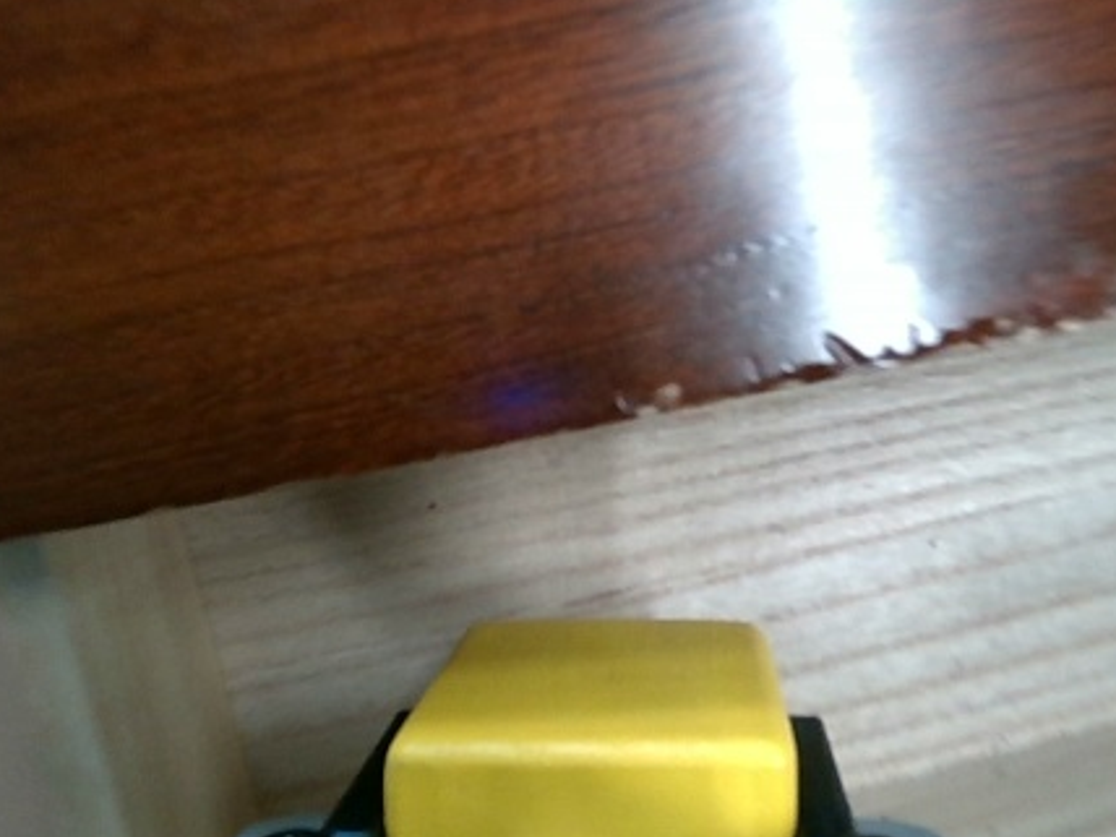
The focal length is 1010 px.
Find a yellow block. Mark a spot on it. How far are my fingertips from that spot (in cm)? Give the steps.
Where the fingertips would meet: at (615, 770), depth ≈ 16.4 cm
Yellow block: at (590, 778), depth ≈ 11.8 cm
Ahead = object depth - fingertip depth = 11.8 - 16.4 = -4.6 cm
Right of the fingertips ≈ 0.0 cm
Down from the fingertips ≈ -1.6 cm
Total distance = √(ahead² + right² + down²) = √((-4.6)² + 0.0² + (-1.6)²) = 4.9 cm
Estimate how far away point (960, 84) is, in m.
0.12
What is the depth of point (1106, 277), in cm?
12.6
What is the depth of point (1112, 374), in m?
0.22
